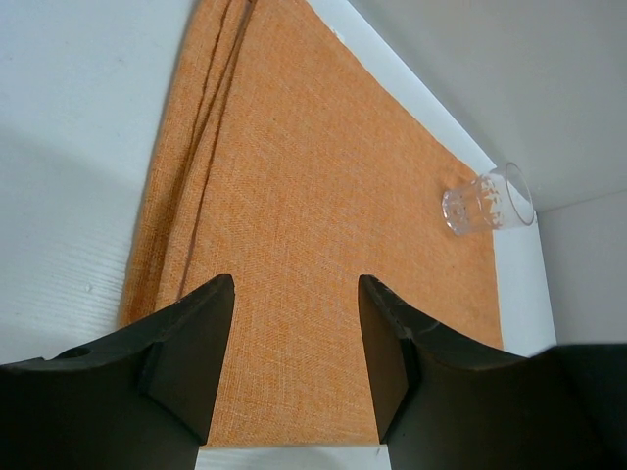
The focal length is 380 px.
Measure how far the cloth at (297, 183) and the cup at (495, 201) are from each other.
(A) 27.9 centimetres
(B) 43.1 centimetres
(A)
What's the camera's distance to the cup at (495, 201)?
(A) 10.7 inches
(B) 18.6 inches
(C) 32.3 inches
(B)
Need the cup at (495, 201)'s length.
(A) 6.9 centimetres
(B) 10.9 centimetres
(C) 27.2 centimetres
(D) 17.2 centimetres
(B)
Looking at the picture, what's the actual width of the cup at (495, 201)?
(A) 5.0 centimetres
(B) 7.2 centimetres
(B)
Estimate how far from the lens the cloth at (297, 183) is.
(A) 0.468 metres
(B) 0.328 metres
(B)
